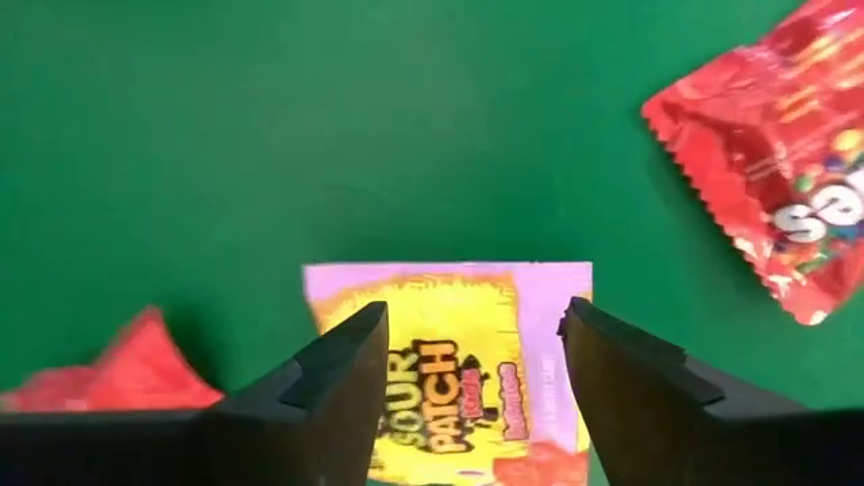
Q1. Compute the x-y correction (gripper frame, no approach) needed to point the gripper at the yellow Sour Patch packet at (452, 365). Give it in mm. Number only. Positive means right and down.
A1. (-7, 22)

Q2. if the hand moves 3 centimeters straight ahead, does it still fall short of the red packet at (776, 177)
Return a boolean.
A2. False

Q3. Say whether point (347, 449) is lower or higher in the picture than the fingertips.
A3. Lower

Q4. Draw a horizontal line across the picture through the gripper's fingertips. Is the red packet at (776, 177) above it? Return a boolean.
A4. True

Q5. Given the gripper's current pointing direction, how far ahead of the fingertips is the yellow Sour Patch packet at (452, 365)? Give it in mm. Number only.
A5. 11

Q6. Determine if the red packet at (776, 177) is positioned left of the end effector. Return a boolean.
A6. False

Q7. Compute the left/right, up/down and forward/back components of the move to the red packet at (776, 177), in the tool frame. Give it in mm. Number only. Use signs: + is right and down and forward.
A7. (78, -32, 18)

